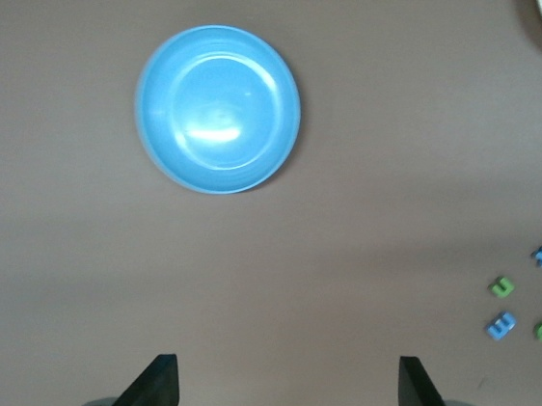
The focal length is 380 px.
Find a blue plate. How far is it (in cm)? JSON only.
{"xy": [217, 100], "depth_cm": 46.9}
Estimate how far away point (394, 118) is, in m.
0.477
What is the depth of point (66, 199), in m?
0.499
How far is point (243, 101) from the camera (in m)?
0.469
